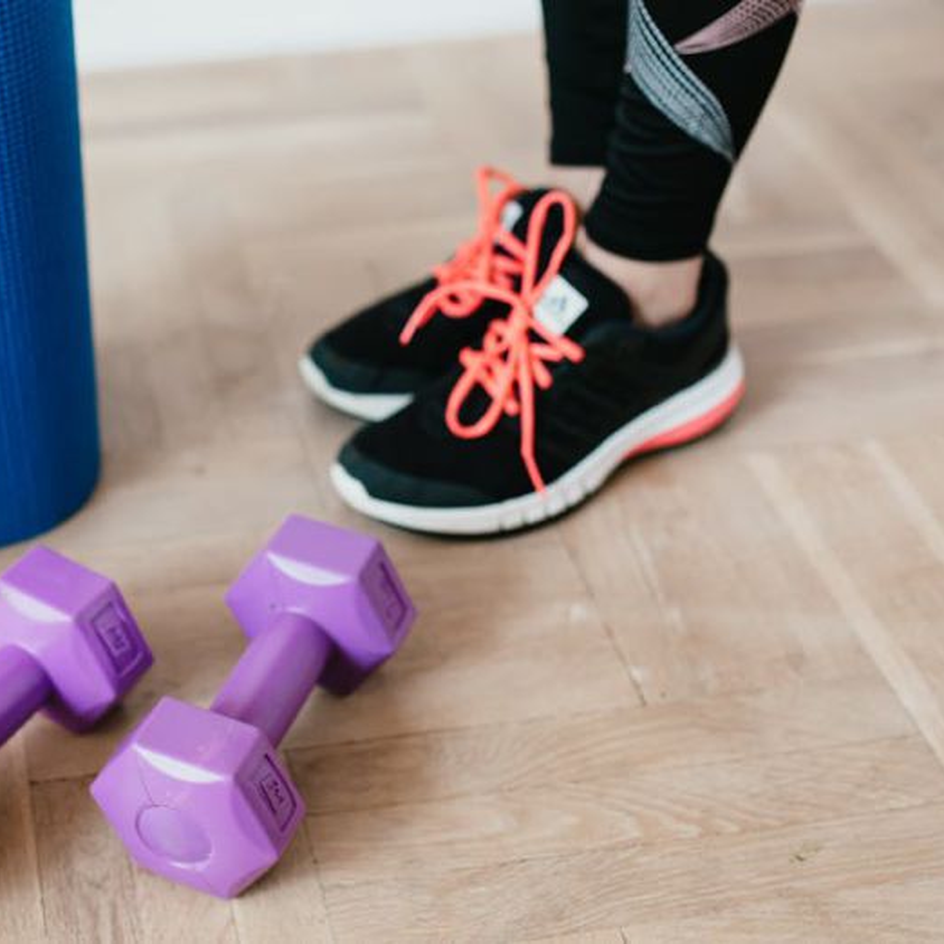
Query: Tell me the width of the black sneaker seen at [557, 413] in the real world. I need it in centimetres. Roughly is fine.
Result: 9 cm
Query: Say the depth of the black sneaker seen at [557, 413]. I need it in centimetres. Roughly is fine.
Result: 115 cm
